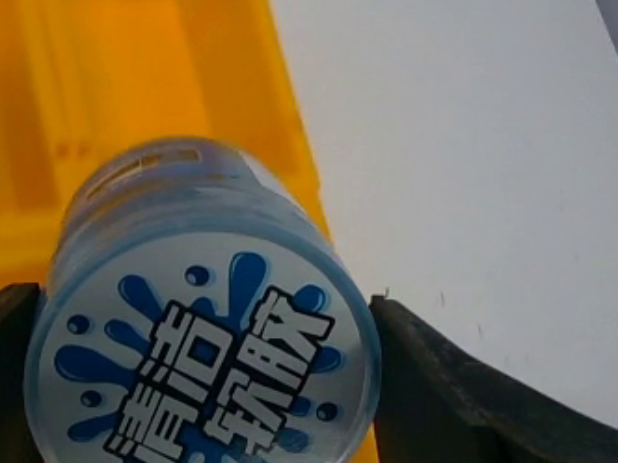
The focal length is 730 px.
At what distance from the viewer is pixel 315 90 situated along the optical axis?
19.05 inches

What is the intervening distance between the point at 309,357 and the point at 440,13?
1.606 ft

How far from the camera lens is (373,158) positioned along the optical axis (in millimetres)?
495

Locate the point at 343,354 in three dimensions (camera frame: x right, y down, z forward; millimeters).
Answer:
(6, 21, 126)

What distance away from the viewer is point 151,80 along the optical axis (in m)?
0.42

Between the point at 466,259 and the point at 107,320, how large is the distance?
1.389 ft

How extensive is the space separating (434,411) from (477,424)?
16mm

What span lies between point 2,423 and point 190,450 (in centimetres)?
3.2

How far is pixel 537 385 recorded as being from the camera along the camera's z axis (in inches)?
20.45

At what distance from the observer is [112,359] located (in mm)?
117

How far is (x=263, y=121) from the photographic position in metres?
0.38

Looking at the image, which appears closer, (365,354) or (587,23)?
(365,354)

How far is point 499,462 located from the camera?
78 millimetres

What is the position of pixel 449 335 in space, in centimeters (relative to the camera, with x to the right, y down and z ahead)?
(9.1, 6.8, 49.0)

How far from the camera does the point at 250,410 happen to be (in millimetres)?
125

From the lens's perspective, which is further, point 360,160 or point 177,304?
point 360,160

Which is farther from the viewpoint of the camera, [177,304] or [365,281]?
[365,281]
